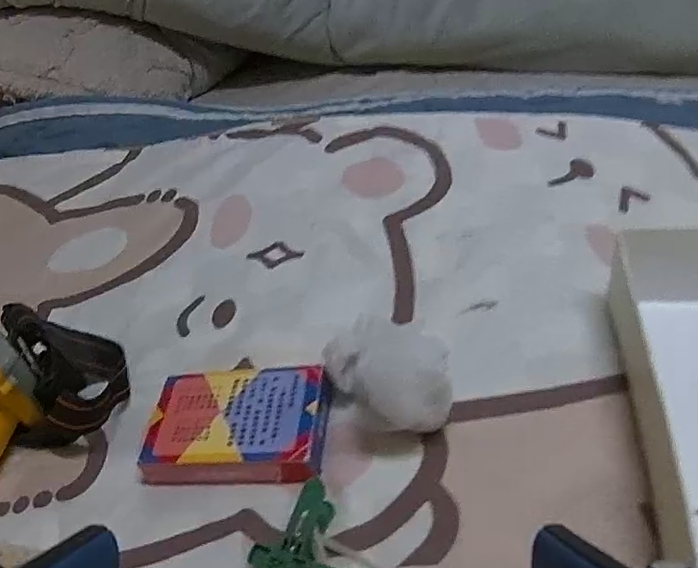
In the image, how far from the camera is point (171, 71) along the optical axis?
0.64 metres

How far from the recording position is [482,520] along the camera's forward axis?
0.857ft

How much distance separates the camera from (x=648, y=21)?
582 mm

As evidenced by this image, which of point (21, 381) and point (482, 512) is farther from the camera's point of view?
point (21, 381)

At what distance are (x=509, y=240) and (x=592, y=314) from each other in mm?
77

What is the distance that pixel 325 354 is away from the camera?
323mm

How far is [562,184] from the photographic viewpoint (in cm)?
43.1

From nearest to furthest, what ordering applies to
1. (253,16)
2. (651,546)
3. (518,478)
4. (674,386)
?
(651,546), (518,478), (674,386), (253,16)

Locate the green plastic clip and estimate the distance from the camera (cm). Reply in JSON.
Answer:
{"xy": [305, 551], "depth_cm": 24.2}

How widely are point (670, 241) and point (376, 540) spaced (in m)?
0.23

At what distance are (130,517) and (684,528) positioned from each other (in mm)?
250

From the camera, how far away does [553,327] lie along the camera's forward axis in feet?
1.13

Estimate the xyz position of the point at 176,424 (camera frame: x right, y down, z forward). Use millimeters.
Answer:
(-87, 70, 310)

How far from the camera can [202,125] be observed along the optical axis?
1.882 ft

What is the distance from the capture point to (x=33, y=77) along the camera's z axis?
565 millimetres

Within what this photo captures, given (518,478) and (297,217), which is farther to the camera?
(297,217)

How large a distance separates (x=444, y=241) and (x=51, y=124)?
401mm

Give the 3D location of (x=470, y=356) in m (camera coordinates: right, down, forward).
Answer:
(0.065, 0.038, 0.338)
